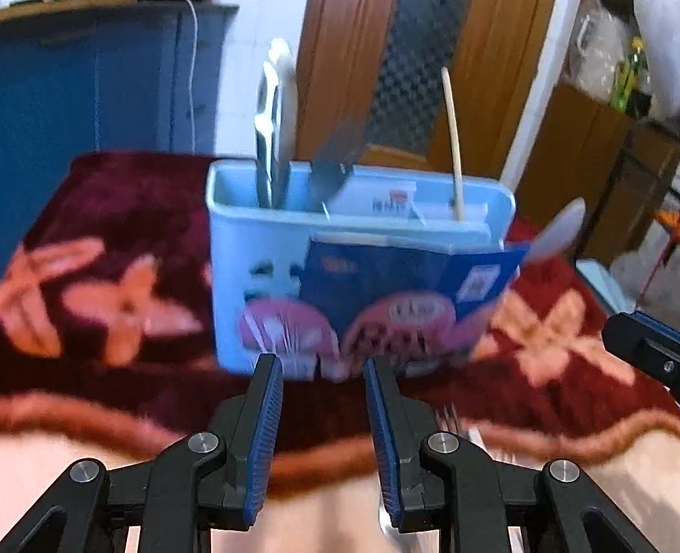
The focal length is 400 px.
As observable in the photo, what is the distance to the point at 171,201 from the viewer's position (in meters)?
0.364

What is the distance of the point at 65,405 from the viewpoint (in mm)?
178

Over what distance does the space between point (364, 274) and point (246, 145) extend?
58.58 inches

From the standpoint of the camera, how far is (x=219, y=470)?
0.072 metres

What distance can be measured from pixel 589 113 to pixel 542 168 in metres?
0.298

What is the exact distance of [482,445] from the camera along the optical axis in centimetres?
20.9

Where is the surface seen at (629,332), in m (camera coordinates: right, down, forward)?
(0.125, 0.025, 0.139)

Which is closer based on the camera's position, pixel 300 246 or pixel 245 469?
pixel 245 469

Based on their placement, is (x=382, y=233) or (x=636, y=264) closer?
(x=382, y=233)

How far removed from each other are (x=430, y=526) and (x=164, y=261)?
0.928 feet

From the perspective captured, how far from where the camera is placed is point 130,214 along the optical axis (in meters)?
0.333

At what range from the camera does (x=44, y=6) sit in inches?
16.05

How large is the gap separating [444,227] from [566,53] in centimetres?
135.7

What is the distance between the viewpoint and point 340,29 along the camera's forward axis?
47.48 inches

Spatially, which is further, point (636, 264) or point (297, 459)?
point (636, 264)

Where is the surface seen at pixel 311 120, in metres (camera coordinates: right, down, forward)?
(-0.106, -0.582, 1.413)

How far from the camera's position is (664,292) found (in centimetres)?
50.0
